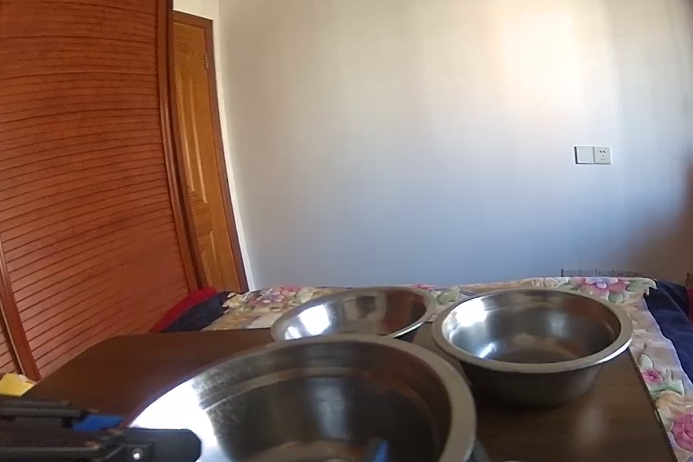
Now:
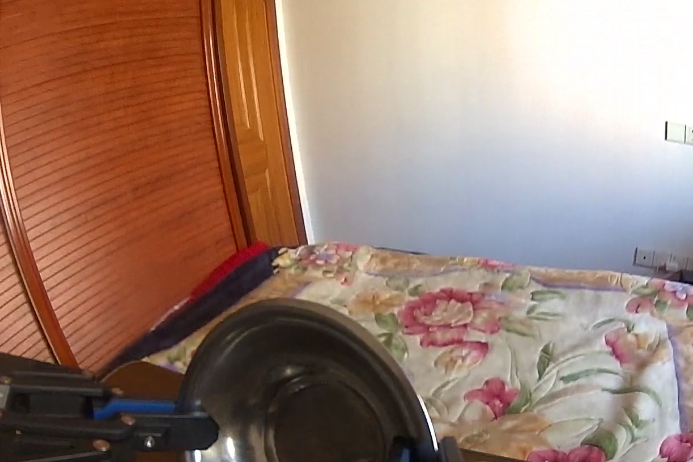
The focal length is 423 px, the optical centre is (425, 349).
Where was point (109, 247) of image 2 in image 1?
[76, 278]
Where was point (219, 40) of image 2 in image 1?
[172, 97]
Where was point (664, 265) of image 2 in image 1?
hidden
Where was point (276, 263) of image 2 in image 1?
[226, 305]
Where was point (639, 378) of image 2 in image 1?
hidden
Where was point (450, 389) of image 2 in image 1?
hidden
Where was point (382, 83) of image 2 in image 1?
[314, 143]
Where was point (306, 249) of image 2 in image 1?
[253, 293]
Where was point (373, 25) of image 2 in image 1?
[304, 89]
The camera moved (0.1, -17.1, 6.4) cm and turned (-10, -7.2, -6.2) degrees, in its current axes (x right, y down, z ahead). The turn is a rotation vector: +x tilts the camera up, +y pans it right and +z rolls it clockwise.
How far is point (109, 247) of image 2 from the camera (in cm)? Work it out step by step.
In image 1: (76, 278)
Lens distortion: too large to triangulate
Estimated depth ~ 78.3 cm
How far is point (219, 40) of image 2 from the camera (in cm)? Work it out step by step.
In image 1: (172, 97)
Lens distortion: too large to triangulate
Estimated depth ~ 86.5 cm
